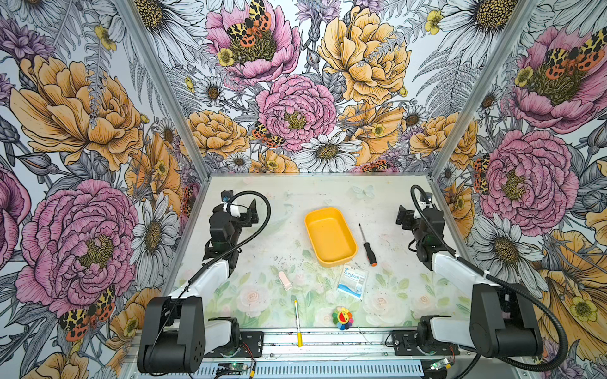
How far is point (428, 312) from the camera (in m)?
0.84
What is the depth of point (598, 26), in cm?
56.2
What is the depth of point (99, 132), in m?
0.65
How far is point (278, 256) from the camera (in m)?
0.95
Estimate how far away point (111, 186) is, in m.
0.68
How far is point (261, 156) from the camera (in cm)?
119.4
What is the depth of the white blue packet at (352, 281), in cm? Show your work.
Real size ≈ 10.4 cm
Opposite edges: (349, 295), (356, 267)
Size in the image = √((356 − 349)² + (295 − 267)²) = 29 px
Focal length ≈ 240 px
Distance = focal length × real size ÷ size in the image = 240 × 10.4 ÷ 29 = 86.1 cm
